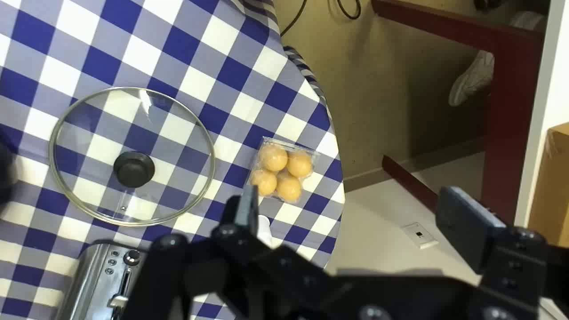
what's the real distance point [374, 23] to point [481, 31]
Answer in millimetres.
Close to 560 millimetres.

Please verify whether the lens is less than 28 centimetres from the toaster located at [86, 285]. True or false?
false

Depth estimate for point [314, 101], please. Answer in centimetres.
Around 56.5 centimetres.

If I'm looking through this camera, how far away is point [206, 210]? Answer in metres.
It's about 0.608 metres away.

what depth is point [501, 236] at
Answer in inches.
Estimated at 4.6 inches.

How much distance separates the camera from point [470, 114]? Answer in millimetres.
1580 millimetres.

